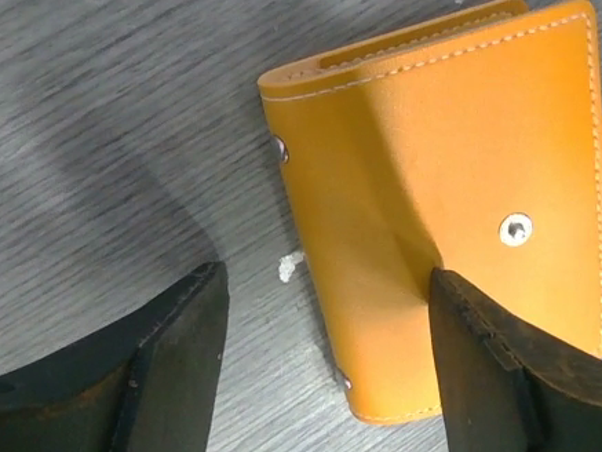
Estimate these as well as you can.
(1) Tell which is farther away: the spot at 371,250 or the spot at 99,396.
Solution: the spot at 371,250
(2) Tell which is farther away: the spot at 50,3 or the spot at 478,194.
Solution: the spot at 478,194
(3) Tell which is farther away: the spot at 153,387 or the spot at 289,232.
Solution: the spot at 289,232
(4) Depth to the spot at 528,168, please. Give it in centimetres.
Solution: 14.2 cm
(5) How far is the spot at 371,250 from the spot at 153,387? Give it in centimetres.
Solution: 6.9 cm
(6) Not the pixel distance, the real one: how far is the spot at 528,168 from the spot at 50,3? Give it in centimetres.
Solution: 11.1 cm
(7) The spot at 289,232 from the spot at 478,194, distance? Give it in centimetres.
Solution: 4.9 cm
